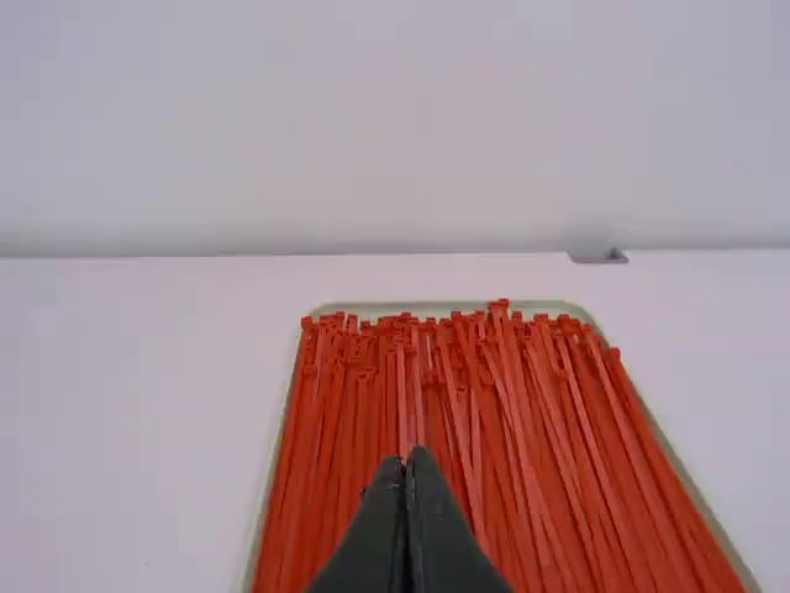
**Question:** How far is the tray seen at (433,307) laterally from where the fingertips are, in centimeters?
**Answer:** Right: 2.6cm.

**Question:** How far must the end effector move forward until its tips are level with the tray seen at (433,307), in centimeters?
**Answer:** 33.9cm.

